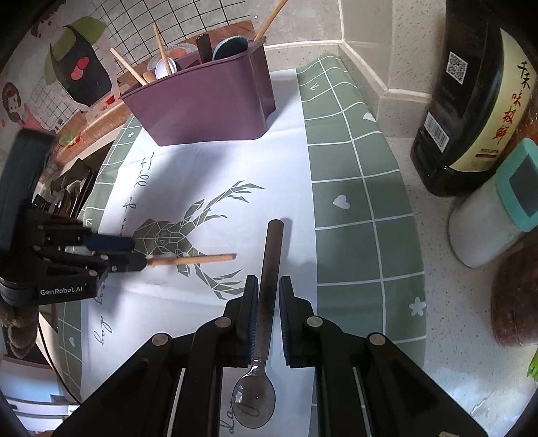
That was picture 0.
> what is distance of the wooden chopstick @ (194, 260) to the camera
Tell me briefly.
Maybe 17.8 centimetres.
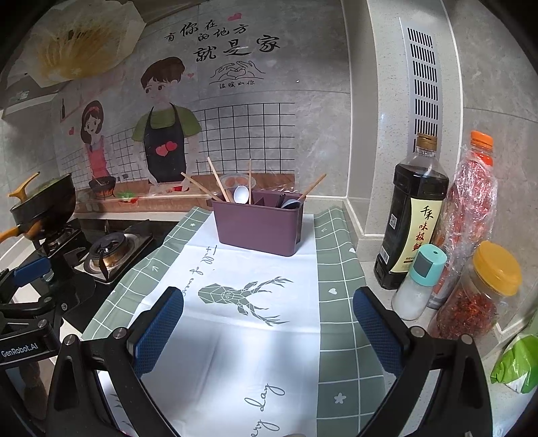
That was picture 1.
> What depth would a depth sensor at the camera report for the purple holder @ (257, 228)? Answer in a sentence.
The purple holder @ (257, 228) sits about 41.5 centimetres away.
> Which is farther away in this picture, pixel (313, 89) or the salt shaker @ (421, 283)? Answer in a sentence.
Pixel (313, 89) is farther.
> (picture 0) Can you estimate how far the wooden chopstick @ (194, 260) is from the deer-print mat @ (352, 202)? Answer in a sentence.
It's about 14.8 centimetres.
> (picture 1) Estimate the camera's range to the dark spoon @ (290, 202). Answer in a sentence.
I'd say 37.5 centimetres.
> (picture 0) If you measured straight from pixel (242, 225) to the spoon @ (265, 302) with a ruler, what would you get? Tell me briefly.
About 7.6 centimetres.
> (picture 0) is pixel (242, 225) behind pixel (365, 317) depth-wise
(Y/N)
Y
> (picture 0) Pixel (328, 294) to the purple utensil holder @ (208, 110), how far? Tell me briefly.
Roughly 21.4 centimetres in a straight line.
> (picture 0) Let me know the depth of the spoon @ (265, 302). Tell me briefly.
About 13.2 centimetres.
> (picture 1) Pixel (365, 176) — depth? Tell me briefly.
Maybe 37.6 centimetres.
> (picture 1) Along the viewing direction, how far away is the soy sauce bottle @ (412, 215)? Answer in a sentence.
It's about 24.6 centimetres away.
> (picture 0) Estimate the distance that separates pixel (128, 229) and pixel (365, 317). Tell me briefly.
About 26.7 centimetres.
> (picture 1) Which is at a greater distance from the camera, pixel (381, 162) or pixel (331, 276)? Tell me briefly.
Pixel (331, 276), by depth.
